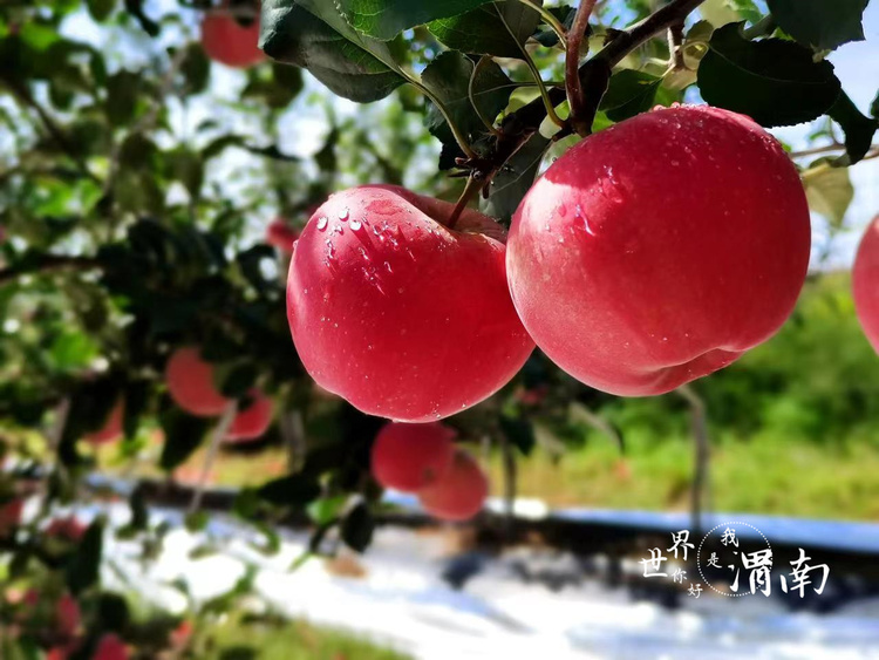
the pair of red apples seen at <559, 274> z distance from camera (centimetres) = 31.6
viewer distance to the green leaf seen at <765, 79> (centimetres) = 34.1
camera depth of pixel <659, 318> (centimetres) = 31.1
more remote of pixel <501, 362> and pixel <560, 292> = pixel <501, 362>
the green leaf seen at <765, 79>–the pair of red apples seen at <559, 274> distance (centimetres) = 8.8
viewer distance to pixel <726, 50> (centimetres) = 33.8
